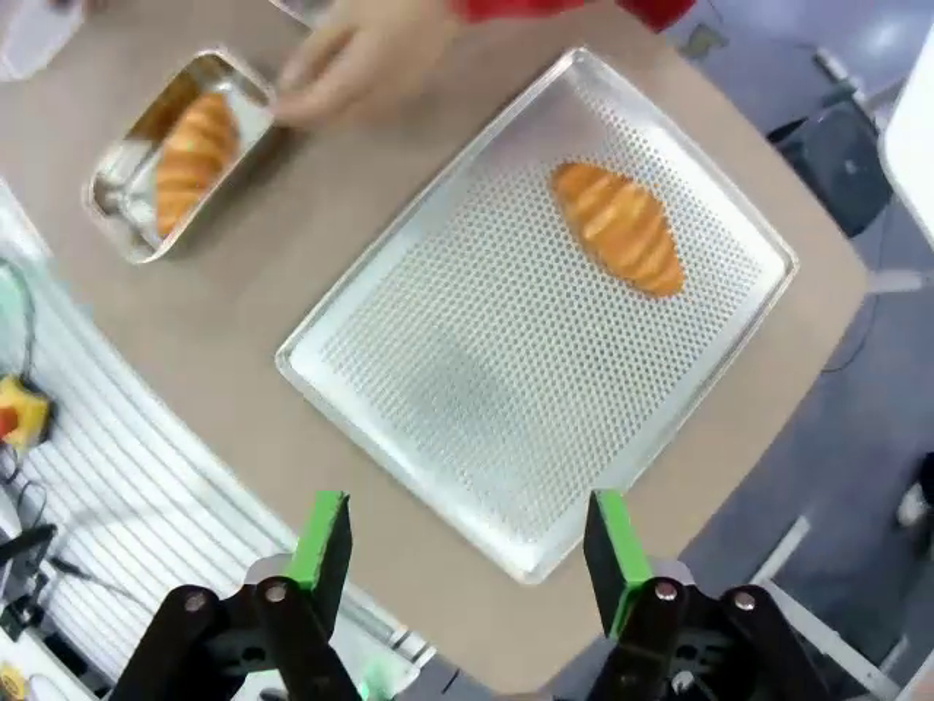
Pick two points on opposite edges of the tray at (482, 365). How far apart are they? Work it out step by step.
Physical span: about 31.0 cm
Edge pixels: (418, 195), (676, 428)
Span in pixels = sqrt((676 - 418)^2 + (428 - 195)^2) = 348 px
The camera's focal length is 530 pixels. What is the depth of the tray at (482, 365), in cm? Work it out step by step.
Depth = focal length * physical span / span in pixels = 530 * 31.0 / 348 = 47.2 cm
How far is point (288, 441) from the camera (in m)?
0.450
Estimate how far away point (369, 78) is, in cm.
29.7
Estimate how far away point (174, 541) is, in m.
0.585
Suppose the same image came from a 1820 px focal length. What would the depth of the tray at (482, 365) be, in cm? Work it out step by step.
Depth = focal length * physical span / span in pixels = 1820 * 31.0 / 348 = 162.1 cm
